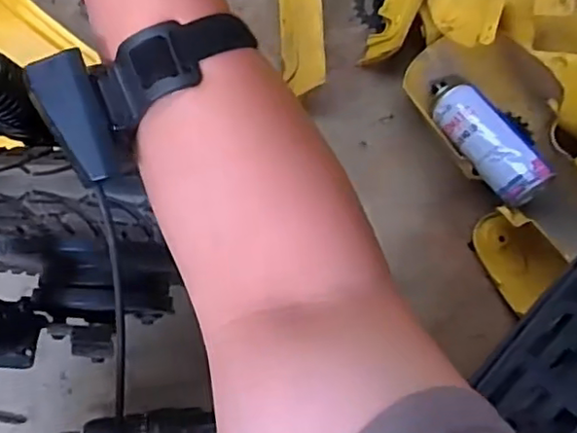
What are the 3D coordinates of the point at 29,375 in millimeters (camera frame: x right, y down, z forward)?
(-317, 190, 738)

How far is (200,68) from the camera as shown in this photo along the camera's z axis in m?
0.30

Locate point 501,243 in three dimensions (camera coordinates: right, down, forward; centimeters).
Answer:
(27.0, 3.1, 86.5)

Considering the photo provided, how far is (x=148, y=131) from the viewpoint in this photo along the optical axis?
312 mm

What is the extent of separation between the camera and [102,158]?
0.31m

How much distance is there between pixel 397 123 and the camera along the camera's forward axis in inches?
34.15

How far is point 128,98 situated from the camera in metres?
0.31

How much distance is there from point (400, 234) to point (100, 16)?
2.065 ft

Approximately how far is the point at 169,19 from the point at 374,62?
611 mm

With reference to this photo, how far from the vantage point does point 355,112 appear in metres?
0.88

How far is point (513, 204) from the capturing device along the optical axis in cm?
79.4

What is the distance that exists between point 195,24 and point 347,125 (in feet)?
1.92

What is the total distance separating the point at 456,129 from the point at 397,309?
55.4 cm

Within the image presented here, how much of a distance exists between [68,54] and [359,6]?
67.1cm

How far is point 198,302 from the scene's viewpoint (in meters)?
0.32

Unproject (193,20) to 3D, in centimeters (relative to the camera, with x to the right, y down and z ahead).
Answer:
(-4.9, -9.8, 30.4)

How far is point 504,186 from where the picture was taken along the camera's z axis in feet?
2.58
